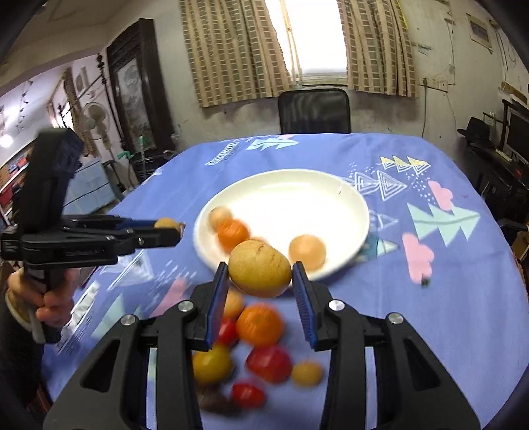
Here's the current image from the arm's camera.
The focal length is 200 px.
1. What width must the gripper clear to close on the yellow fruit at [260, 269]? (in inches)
1.5 in.
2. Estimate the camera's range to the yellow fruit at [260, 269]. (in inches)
4.2 in.
